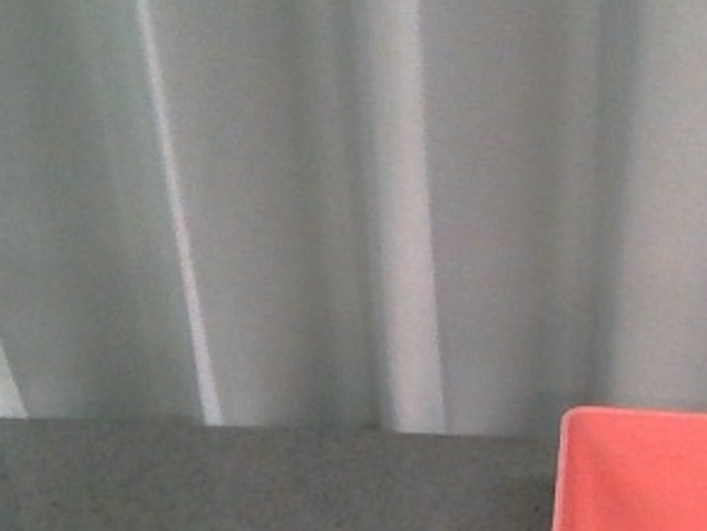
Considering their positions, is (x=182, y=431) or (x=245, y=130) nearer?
(x=245, y=130)

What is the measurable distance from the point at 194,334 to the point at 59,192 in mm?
127

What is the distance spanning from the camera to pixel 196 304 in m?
0.682

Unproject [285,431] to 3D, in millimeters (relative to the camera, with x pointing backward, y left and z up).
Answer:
(-709, 48, -121)

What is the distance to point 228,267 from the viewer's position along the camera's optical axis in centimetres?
67.6

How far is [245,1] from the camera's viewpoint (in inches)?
24.02

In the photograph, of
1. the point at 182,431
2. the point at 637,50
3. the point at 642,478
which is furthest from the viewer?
the point at 182,431

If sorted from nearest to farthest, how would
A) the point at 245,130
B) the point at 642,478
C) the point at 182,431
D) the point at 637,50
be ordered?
the point at 642,478, the point at 637,50, the point at 245,130, the point at 182,431

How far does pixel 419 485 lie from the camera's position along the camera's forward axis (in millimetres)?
630

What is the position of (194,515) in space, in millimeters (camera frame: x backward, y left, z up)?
(-624, 100, -159)

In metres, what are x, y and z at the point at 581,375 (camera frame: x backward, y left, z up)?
(-0.680, -0.162, -0.078)

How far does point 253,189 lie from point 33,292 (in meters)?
0.184

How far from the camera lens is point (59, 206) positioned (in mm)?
700

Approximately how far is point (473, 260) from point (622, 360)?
127 mm

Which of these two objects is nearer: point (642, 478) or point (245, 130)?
point (642, 478)

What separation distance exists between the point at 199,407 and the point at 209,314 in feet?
0.303

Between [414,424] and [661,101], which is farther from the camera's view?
[414,424]

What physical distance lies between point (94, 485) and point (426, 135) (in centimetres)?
31.8

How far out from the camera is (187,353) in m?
0.720

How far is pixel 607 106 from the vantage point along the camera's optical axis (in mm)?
599

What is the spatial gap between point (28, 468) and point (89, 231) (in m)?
0.168

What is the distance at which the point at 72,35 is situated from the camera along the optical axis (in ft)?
2.139

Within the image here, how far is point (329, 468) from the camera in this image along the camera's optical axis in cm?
65.9
